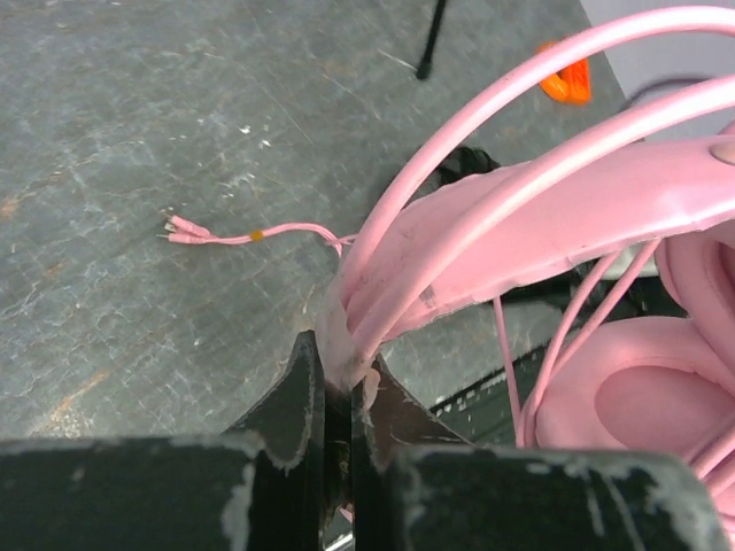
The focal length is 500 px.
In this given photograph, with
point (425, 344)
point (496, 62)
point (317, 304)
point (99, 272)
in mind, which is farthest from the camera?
point (496, 62)

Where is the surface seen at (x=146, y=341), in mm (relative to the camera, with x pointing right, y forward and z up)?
(-201, 442, -60)

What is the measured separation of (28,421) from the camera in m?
0.393

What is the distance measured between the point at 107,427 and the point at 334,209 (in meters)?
0.305

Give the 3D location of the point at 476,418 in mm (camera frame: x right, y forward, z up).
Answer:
(121, 560, -160)

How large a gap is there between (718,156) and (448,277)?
0.060m

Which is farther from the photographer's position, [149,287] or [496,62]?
[496,62]

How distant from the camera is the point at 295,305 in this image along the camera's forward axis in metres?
0.505

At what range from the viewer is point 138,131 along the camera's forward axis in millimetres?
475

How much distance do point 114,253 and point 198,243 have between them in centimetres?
7.5

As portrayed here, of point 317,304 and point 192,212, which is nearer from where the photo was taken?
point 192,212

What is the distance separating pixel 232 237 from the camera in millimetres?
493

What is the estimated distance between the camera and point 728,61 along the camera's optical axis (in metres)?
0.686

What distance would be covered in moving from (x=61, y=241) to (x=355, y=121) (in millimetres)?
334

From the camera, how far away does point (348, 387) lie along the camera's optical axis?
0.316 feet

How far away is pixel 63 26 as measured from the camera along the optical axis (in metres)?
0.466

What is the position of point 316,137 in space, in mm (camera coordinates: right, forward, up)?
(-58, 554, 155)

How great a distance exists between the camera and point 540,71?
0.104m

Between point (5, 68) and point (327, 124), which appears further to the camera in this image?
point (327, 124)

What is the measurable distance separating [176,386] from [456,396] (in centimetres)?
29.8

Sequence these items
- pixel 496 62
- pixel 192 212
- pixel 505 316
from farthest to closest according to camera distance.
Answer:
pixel 496 62, pixel 505 316, pixel 192 212

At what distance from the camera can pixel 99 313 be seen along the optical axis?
0.430m

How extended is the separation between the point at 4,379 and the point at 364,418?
43.7cm
